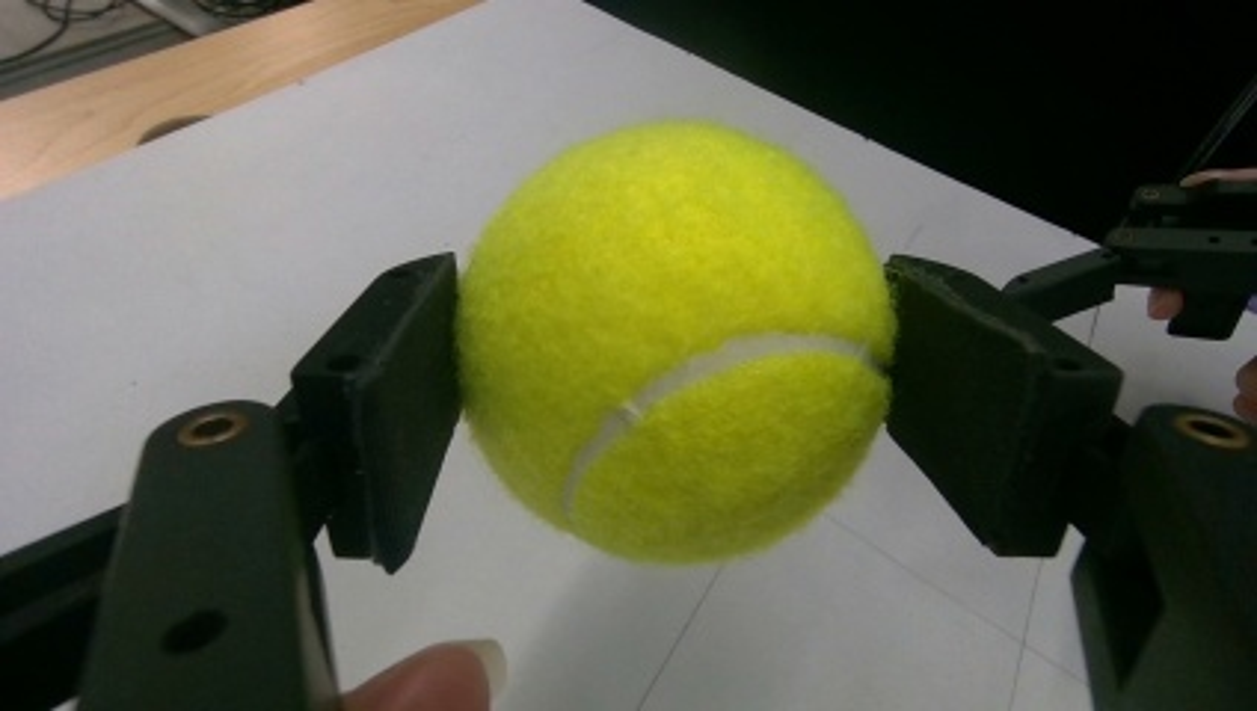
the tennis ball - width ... 5.4 cm
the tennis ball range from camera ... 6.6 cm
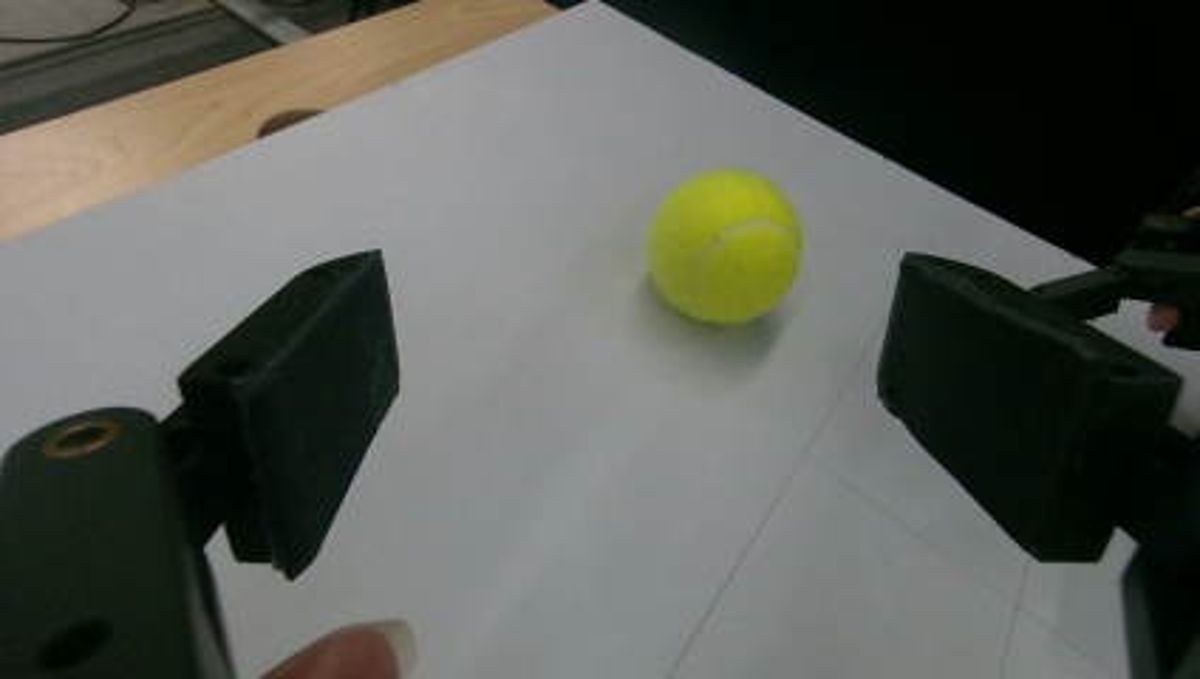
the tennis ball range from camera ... 24.1 cm
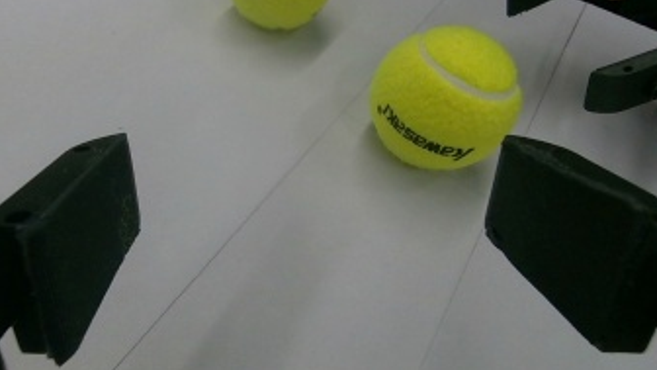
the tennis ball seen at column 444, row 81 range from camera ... 17.4 cm
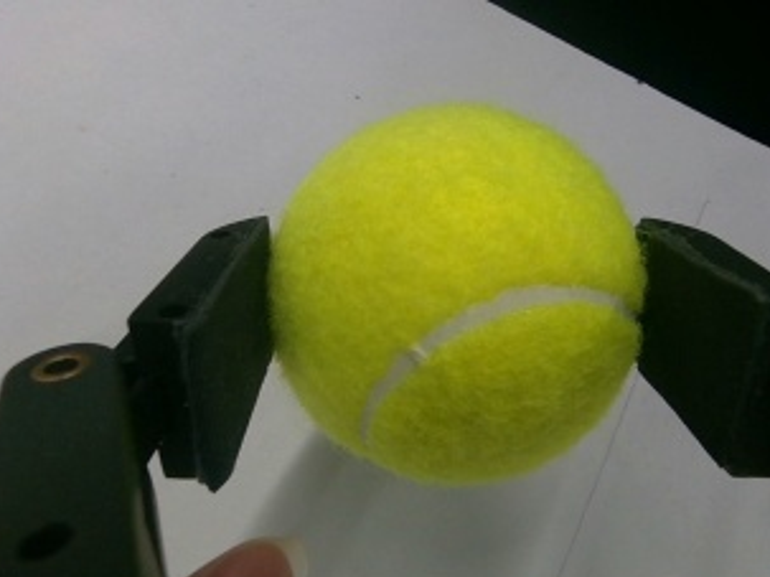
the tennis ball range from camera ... 6.6 cm
